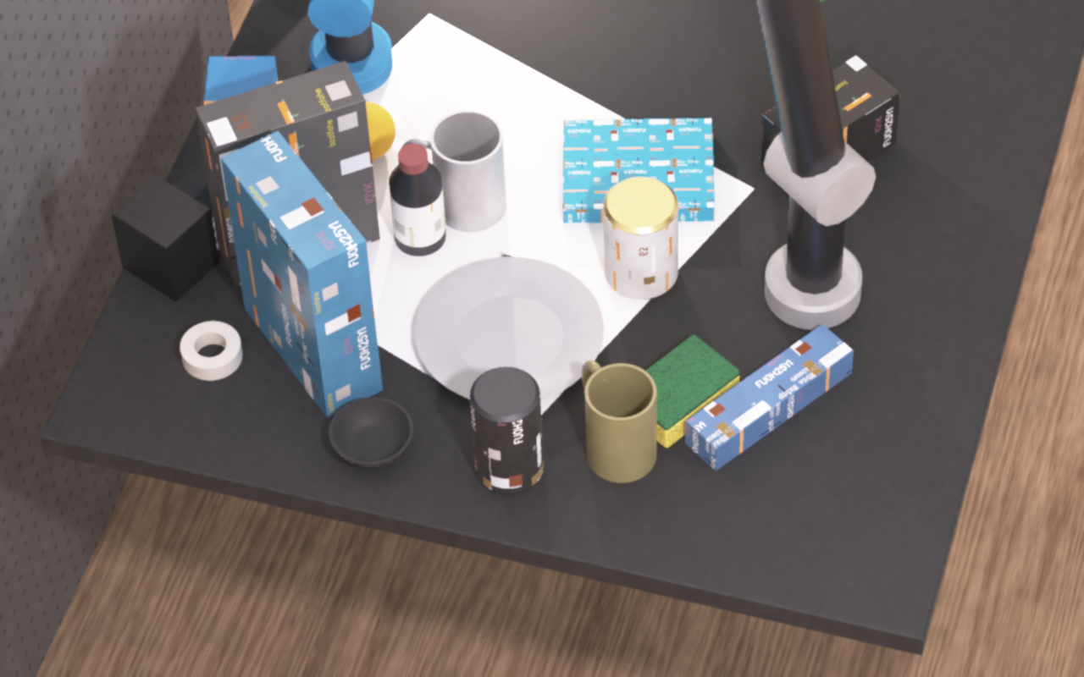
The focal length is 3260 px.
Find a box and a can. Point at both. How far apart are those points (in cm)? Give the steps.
Box: at (768, 397), depth ≈ 314.0 cm
Can: at (641, 238), depth ≈ 318.8 cm
Gap in the image plane ≈ 19.7 cm
Depth gap = 318.8 − 314.0 = 4.8 cm
Straight-line distance = √(gap in the image plane² + depth gap²) = √(19.7² + 4.8²) = 20.3 cm
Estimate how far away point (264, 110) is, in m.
3.157
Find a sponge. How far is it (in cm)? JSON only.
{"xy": [688, 385], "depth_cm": 315.6}
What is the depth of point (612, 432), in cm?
306.7
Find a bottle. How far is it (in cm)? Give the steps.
Position in the image: (417, 203)
Edges: (390, 202), (442, 197)
Apparent span = √((442 − 390)² + (202 − 197)²) = 52 px
Physical span ≈ 5.2 cm
Distance from the camera = focal length × physical span ÷ apparent span = 3260 × 5.2 ÷ 52 = 326.0 cm
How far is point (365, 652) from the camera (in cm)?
379.5
